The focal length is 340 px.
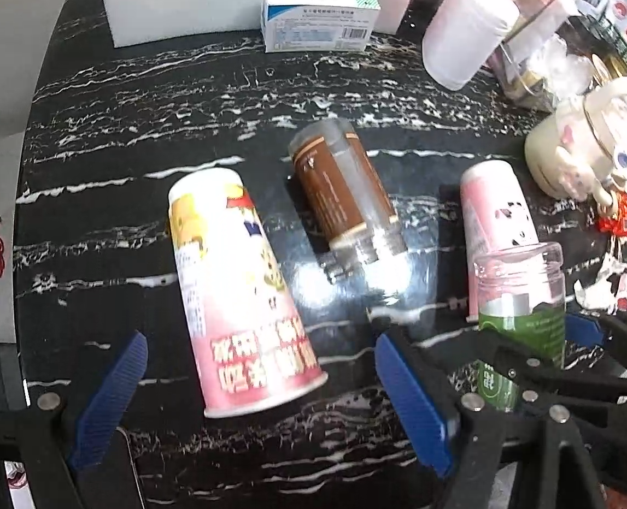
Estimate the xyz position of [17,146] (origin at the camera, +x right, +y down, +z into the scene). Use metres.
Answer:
(-0.670, -0.245, 0.518)

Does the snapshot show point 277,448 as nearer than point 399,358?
No

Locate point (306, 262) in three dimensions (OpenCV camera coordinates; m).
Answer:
(-0.006, 0.007, 0.293)

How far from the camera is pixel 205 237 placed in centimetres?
21.2

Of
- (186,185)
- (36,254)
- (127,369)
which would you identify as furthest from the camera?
(36,254)

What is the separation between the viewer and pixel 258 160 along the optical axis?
30.2 centimetres

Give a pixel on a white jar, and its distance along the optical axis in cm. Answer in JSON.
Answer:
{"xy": [467, 32], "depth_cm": 28.0}

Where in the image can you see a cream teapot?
(591,143)

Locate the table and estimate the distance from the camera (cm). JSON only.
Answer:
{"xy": [158, 105], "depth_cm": 29.5}

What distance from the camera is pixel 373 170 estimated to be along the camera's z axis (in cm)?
25.9

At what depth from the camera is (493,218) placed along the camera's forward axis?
10.62 inches

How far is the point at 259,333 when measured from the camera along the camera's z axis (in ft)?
0.647

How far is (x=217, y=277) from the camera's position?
0.671 ft

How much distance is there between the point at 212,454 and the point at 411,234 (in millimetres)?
272

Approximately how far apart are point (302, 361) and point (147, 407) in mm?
155

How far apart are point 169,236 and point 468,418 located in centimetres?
26.8

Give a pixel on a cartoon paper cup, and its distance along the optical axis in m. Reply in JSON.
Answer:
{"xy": [241, 291], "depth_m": 0.204}

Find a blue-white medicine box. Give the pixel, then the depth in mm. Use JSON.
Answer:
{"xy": [316, 17], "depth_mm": 287}

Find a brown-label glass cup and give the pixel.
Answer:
(339,197)

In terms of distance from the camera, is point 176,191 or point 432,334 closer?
point 176,191

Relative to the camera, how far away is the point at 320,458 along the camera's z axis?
0.264 metres

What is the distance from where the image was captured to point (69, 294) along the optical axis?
0.247 meters

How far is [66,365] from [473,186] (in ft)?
1.360
